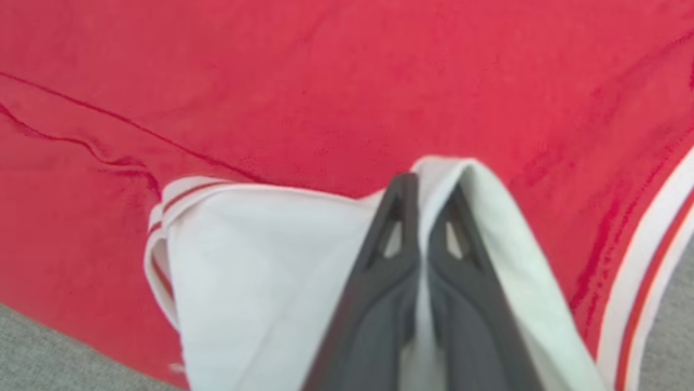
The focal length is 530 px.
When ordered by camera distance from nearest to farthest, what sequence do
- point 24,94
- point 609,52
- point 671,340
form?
point 671,340 < point 609,52 < point 24,94

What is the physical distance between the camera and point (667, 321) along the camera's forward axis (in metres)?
0.17

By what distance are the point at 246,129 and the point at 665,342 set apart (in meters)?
0.16

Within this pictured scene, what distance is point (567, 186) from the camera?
0.18 m

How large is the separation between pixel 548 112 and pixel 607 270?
0.194ft

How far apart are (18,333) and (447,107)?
0.17 meters

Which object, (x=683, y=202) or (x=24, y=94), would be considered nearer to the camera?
(x=683, y=202)

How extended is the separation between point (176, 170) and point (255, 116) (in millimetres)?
33

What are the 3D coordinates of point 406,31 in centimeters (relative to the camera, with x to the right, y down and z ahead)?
(2.2, -6.2, 19.6)

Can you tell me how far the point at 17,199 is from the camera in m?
0.20

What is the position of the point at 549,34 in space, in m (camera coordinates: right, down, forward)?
(0.077, -0.062, 0.190)

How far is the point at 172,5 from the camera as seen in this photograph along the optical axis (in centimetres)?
21.0

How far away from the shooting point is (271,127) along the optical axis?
0.640 feet

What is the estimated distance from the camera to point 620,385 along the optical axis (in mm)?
164

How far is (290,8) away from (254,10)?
0.046 feet

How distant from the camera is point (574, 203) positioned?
0.18 m

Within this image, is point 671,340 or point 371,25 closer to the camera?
point 671,340

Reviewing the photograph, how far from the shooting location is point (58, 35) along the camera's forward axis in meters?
0.21

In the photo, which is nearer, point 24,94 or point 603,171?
point 603,171

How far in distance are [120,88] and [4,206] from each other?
0.06 metres

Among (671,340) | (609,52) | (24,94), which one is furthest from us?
(24,94)

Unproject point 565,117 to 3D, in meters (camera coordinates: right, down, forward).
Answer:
(0.079, -0.029, 0.182)

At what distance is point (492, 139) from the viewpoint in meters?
0.18
